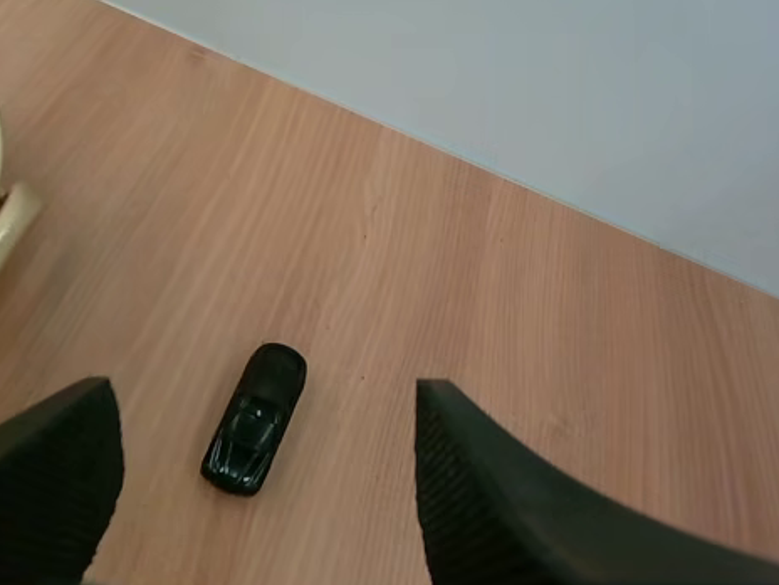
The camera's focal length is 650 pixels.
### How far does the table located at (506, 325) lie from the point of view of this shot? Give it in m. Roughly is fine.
Approximately 0.38 m.

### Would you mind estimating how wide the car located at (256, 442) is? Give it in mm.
27 mm, roughly.

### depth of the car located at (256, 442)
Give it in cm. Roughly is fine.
Looks like 27 cm.

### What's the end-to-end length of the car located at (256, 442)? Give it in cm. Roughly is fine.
around 7 cm

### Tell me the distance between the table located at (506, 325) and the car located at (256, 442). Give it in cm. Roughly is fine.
The distance is about 17 cm.

